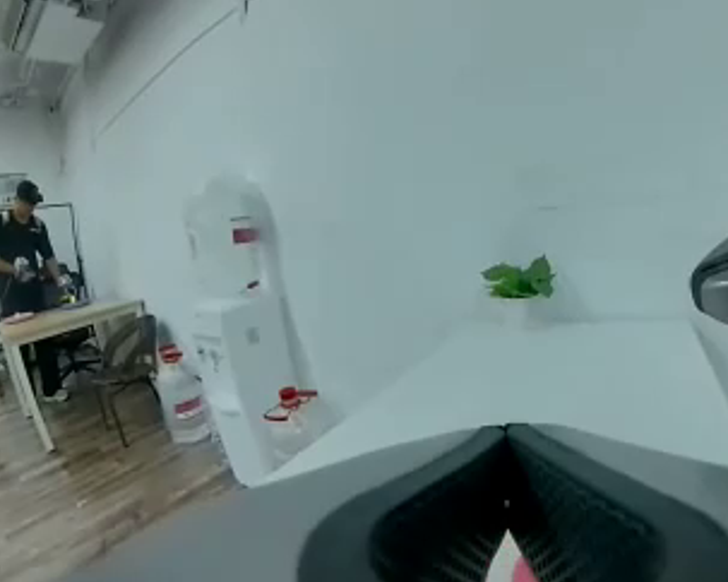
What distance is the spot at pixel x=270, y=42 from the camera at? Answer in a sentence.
Along the camera's viewing axis, the spot at pixel x=270, y=42 is 141.8 cm out.
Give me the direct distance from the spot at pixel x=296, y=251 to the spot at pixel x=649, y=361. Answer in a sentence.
The Euclidean distance from the spot at pixel x=296, y=251 to the spot at pixel x=649, y=361 measures 129.2 cm.
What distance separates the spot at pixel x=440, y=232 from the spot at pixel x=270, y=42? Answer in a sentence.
The spot at pixel x=270, y=42 lies at a distance from the spot at pixel x=440, y=232 of about 116.1 cm.
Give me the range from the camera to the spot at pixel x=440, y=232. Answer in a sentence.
In this image, the depth of the spot at pixel x=440, y=232 is roughly 106.8 cm.
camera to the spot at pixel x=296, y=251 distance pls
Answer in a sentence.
The spot at pixel x=296, y=251 appears at a camera distance of 150.6 cm.
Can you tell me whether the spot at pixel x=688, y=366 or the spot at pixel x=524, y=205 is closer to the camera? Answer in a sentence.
When the spot at pixel x=688, y=366 and the spot at pixel x=524, y=205 are compared by distance to the camera, the closer is the spot at pixel x=688, y=366.
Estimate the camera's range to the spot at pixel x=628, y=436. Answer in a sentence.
The spot at pixel x=628, y=436 appears at a camera distance of 38.2 cm.
